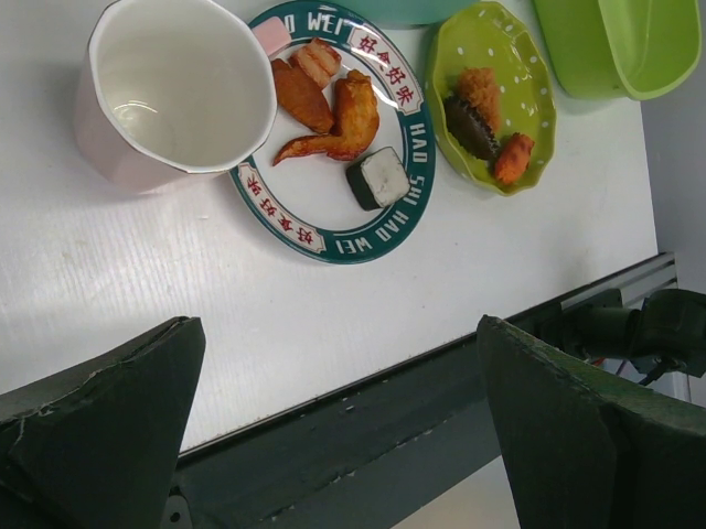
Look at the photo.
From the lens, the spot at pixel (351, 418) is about 0.393 meters away.
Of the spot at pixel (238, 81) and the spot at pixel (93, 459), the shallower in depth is the spot at pixel (93, 459).
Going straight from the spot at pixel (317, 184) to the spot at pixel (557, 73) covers 0.375 meters.
